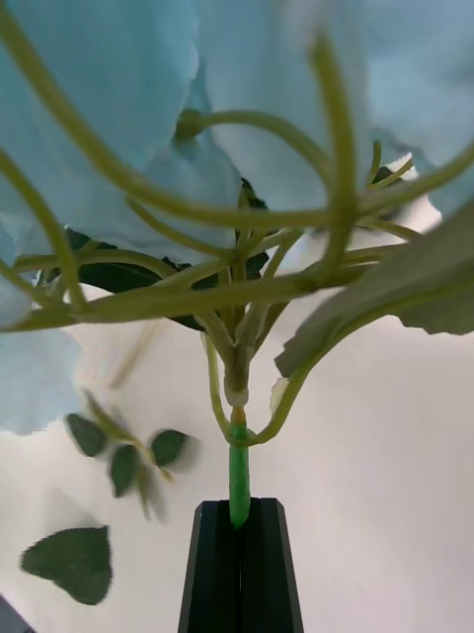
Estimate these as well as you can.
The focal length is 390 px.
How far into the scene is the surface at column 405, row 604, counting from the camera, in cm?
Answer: 23.5
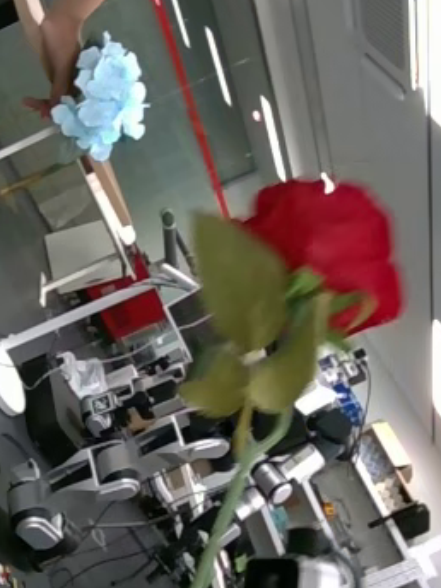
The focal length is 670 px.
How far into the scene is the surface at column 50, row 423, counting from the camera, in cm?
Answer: 355.4
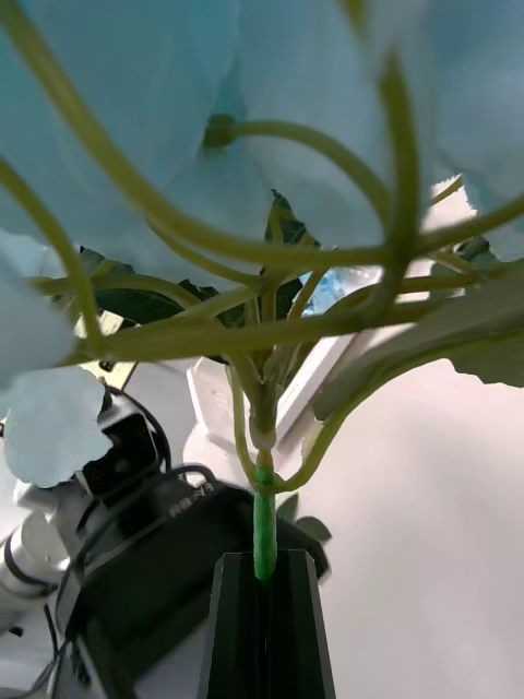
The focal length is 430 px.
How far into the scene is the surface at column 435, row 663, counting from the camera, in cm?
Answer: 33.3
